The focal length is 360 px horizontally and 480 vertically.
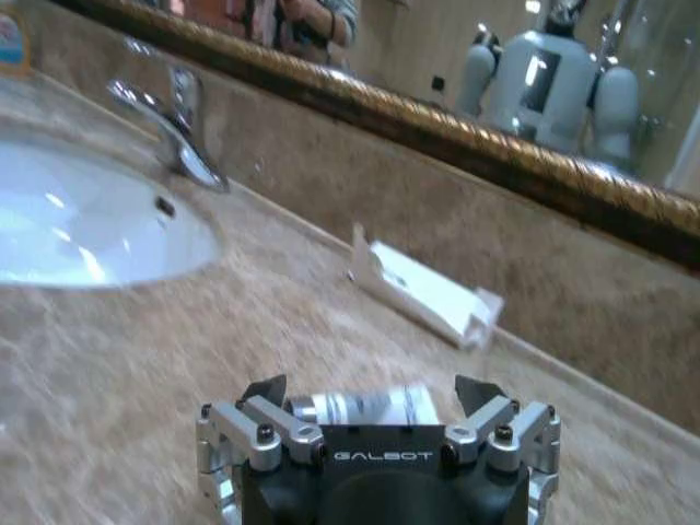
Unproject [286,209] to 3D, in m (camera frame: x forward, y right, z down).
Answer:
(0.587, -0.110, -0.075)

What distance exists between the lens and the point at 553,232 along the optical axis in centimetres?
43.2

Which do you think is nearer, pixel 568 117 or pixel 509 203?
pixel 509 203

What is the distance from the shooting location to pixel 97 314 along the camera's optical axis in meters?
0.24

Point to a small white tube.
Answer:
[365, 407]

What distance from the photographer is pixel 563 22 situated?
3.557ft

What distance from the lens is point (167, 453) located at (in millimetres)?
179

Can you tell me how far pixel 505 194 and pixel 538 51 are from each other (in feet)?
2.84

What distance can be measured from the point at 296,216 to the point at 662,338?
492mm

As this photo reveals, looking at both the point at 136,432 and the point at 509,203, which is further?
the point at 509,203

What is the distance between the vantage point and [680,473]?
32.7cm

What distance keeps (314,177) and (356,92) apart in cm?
11.8

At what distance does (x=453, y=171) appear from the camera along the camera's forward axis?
47.3cm

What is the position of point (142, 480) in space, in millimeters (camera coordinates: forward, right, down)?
(164, -98, 74)

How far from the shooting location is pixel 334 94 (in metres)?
0.52

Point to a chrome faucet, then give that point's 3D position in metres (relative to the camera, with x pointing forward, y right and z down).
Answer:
[175, 127], at (0.520, -0.260, -0.157)

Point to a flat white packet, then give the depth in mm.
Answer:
(428, 290), 402 mm

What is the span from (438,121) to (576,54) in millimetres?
895

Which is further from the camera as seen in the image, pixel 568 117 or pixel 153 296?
pixel 568 117

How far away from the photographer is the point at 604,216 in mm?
405
